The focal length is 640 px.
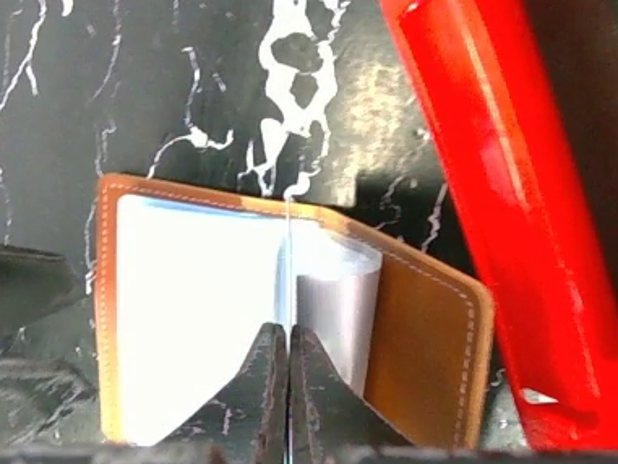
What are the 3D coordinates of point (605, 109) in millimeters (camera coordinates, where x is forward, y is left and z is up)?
(147, -68, 28)

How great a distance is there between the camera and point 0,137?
0.798 ft

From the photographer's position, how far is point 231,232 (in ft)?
0.624

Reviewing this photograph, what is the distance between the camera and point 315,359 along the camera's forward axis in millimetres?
117

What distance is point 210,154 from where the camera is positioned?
0.673 ft

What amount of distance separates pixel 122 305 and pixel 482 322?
0.135 m

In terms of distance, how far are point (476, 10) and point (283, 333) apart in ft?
0.248

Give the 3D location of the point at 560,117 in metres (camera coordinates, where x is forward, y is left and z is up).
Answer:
(0.154, -0.060, 0.027)

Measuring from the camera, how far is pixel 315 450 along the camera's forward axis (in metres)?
0.077

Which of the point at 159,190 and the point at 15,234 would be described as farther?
the point at 15,234

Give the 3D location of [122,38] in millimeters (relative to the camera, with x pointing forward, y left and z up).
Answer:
(211, 62, 64)

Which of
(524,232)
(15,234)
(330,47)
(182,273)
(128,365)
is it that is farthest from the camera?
(15,234)

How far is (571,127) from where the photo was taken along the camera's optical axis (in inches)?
6.02

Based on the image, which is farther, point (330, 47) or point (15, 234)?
point (15, 234)

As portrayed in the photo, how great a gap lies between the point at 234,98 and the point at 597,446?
137 millimetres

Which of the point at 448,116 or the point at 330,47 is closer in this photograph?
the point at 448,116

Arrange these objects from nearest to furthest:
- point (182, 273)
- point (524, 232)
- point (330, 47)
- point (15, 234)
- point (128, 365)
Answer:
point (524, 232)
point (330, 47)
point (182, 273)
point (128, 365)
point (15, 234)

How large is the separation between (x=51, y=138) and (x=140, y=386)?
0.316ft

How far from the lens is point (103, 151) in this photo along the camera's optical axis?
8.80 inches

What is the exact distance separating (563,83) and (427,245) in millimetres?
55

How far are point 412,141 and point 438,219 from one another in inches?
0.89

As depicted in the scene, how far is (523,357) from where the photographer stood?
0.461ft

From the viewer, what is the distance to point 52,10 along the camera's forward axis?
221 mm
